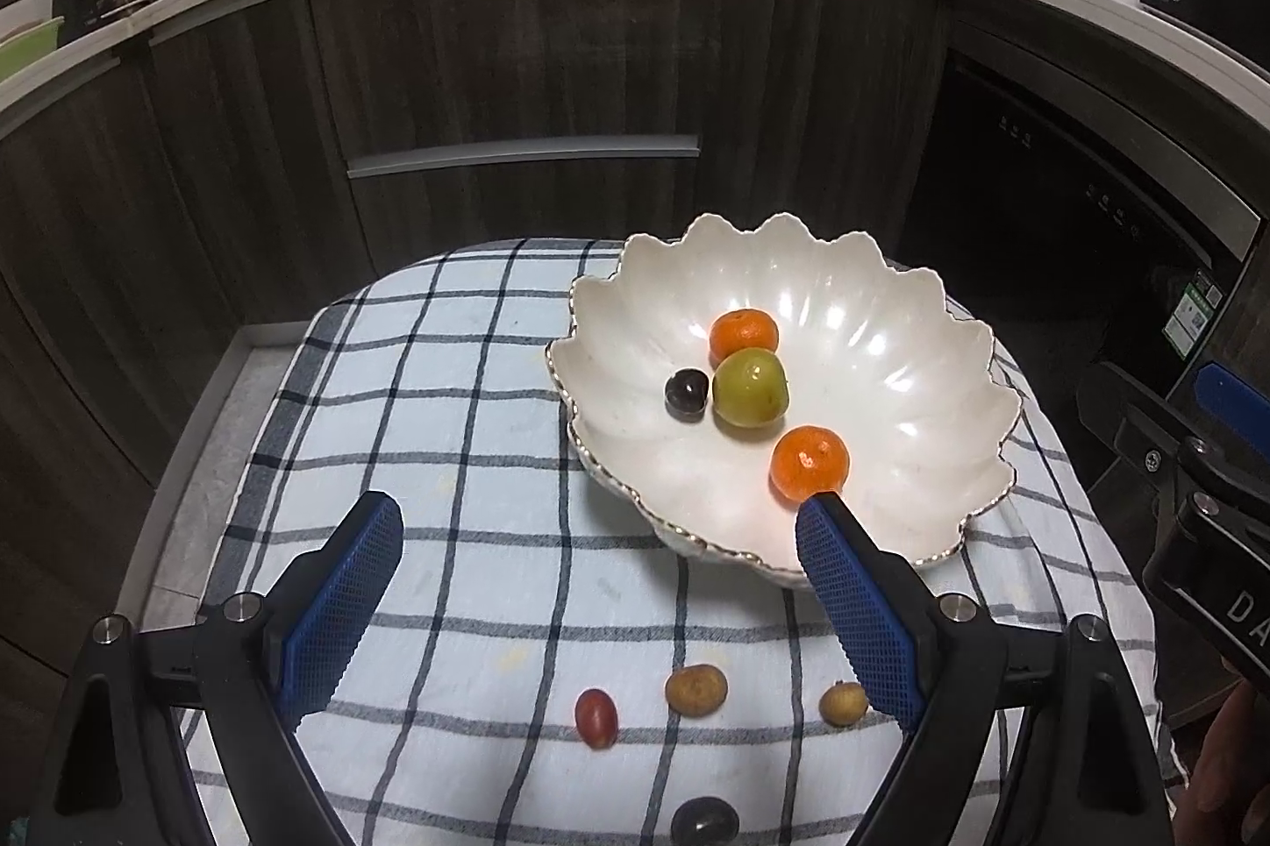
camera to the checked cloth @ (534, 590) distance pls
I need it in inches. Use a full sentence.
The distance between the lens and the checked cloth @ (534, 590) is 10.2 in.
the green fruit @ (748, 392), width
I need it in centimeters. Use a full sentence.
The width across the green fruit @ (748, 392) works out to 4.4 cm.
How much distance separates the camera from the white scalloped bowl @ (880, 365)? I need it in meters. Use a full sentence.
The distance from the camera to the white scalloped bowl @ (880, 365) is 0.348 m.
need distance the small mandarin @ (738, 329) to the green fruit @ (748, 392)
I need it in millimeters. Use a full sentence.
The distance from the small mandarin @ (738, 329) to the green fruit @ (748, 392) is 55 mm.
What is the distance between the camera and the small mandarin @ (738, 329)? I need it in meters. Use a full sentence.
The z-distance from the camera to the small mandarin @ (738, 329) is 0.337 m.
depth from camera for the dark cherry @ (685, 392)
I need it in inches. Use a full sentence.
The dark cherry @ (685, 392) sits 12.6 in from the camera.
